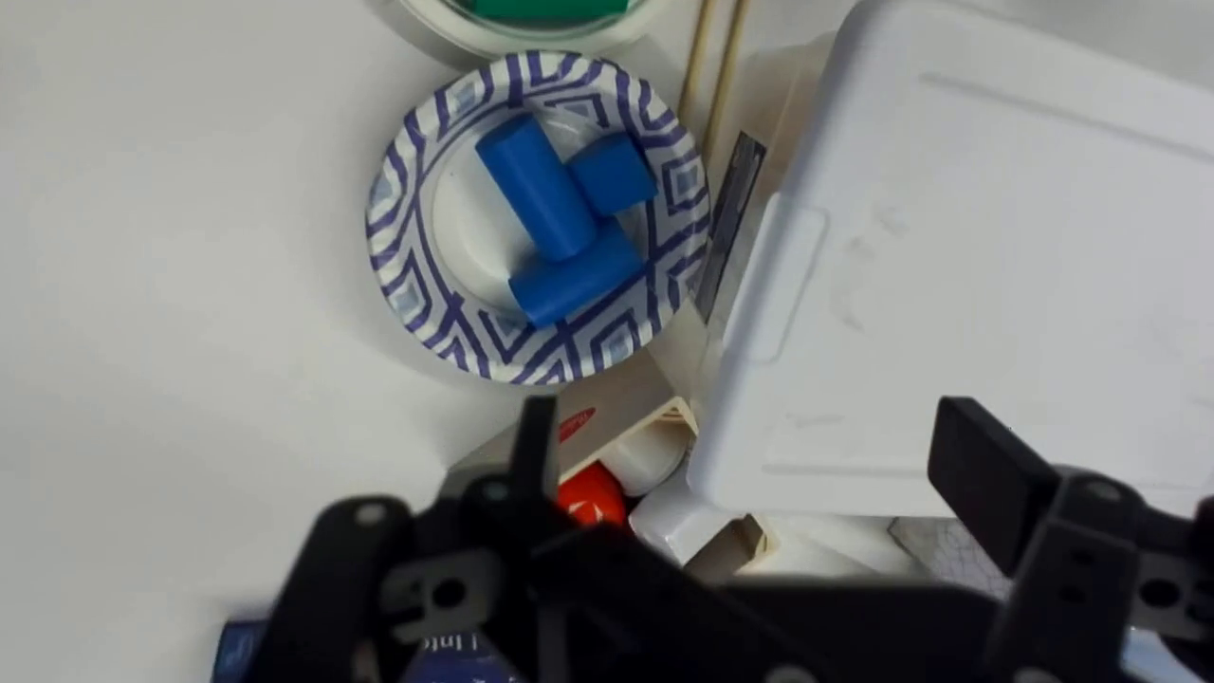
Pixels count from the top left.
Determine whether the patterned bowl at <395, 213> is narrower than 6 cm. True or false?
False.
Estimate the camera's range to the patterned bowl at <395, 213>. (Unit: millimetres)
Approximately 280 mm.
